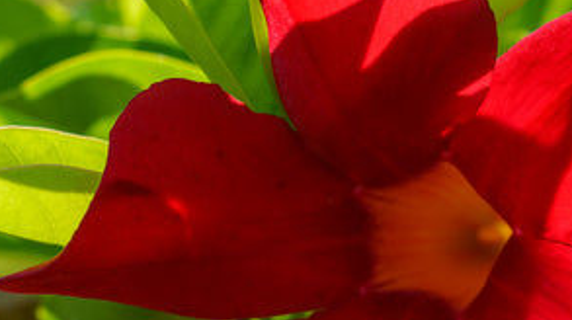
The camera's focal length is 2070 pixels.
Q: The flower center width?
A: About 0.018 metres, judging by the image.
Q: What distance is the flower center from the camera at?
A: Depth: 0.255 metres.
